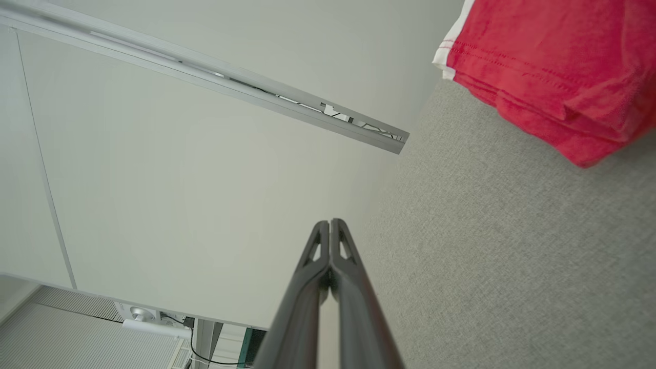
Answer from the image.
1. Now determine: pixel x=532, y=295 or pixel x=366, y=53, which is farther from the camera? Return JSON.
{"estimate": "pixel x=366, y=53"}
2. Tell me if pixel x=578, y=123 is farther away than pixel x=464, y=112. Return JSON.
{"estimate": false}
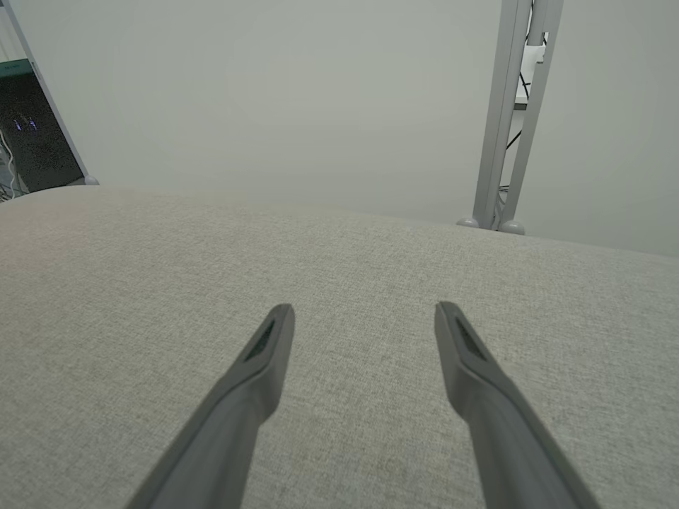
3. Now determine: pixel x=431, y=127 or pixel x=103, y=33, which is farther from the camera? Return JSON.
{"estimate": "pixel x=103, y=33"}
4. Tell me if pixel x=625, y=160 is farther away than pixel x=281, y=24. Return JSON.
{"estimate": false}
